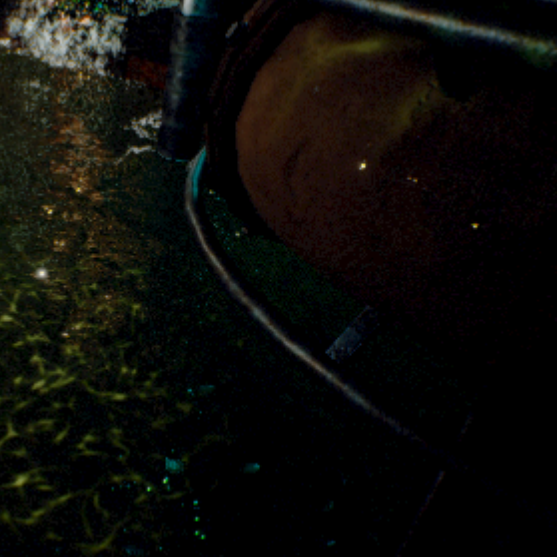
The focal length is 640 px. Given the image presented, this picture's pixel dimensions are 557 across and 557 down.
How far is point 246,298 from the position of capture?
2399 millimetres

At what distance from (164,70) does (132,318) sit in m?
4.93

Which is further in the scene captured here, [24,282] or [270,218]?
[24,282]

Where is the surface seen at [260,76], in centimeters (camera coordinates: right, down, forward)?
(-8, -74, 240)

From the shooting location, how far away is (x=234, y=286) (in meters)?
2.46

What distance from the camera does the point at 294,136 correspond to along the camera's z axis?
219 cm

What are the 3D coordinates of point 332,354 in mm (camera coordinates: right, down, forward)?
(159, 250, 2171)

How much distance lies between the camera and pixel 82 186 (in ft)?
48.8

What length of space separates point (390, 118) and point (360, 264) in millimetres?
435

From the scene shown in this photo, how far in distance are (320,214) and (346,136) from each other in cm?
26

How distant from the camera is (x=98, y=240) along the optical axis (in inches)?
552

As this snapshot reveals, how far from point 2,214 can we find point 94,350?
5214 millimetres

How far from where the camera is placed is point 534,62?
59.7 inches

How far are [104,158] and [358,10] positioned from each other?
13.1 m

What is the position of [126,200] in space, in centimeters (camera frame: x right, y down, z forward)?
(-345, -176, 1414)

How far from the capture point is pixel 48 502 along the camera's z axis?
8572 mm

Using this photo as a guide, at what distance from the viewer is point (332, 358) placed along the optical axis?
216 cm

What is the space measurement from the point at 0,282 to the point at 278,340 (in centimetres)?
1151

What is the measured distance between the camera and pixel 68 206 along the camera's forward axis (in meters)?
14.7
